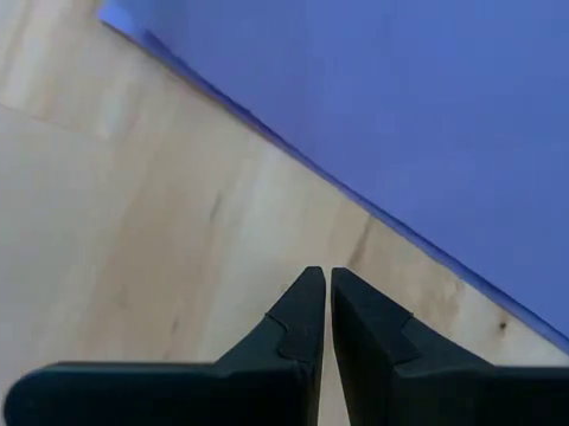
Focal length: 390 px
Point (x=362, y=328) vs point (x=227, y=320): is the first one nearer the camera? True or false? -> True
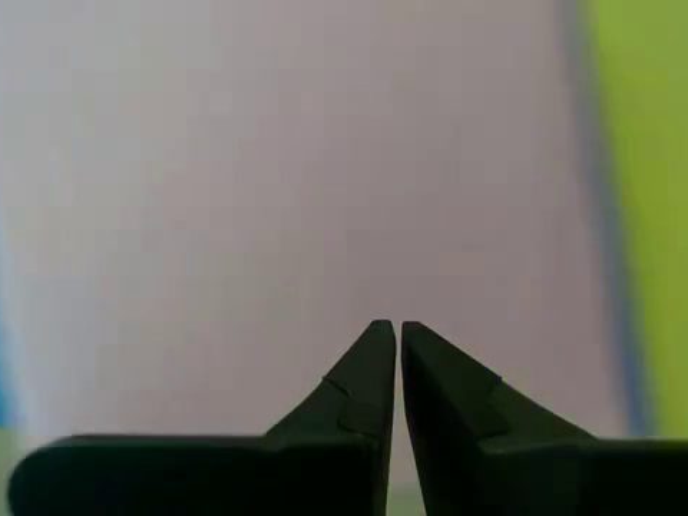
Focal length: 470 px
Point (x=39, y=389) vs point (x=318, y=417): is the first one nearer the camera? True or false? -> False
